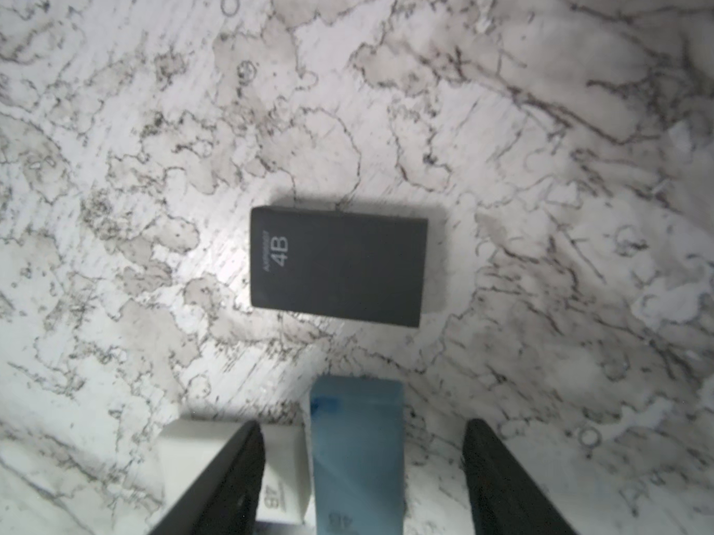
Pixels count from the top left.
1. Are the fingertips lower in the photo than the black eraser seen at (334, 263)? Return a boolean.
true
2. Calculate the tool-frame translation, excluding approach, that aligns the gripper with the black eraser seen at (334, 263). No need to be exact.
1cm left; 4cm up
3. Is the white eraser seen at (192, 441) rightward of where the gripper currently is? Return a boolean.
false
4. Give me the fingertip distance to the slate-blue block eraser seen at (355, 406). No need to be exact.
roughly 1cm
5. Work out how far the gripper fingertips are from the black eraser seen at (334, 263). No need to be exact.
roughly 5cm
